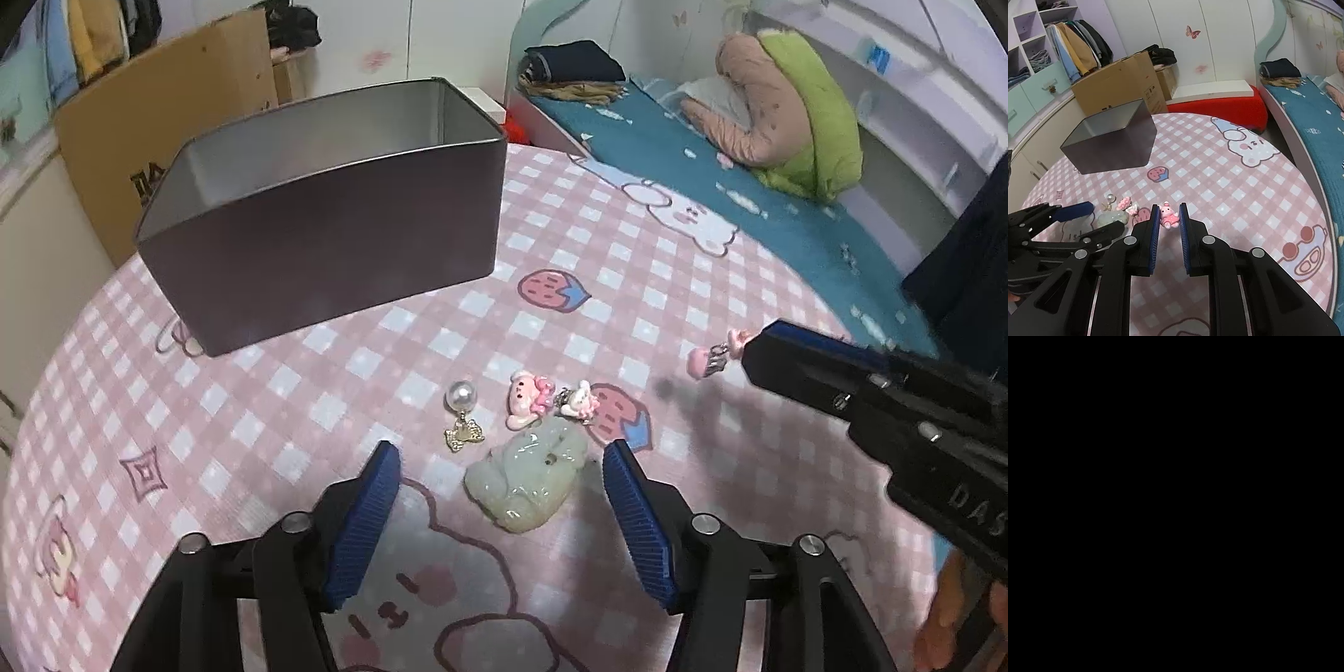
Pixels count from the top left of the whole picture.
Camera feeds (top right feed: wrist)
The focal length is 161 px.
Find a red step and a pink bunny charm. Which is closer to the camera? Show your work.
Red step: pixel (1217, 108), depth ≈ 110.2 cm
Pink bunny charm: pixel (1168, 216), depth ≈ 12.5 cm
Depths: 12.5 < 110.2
Closer to the camera: pink bunny charm
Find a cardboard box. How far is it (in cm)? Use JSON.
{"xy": [1119, 82], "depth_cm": 71.6}
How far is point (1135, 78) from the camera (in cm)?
72.1
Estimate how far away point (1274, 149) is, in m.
0.182
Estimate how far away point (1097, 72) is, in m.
0.673
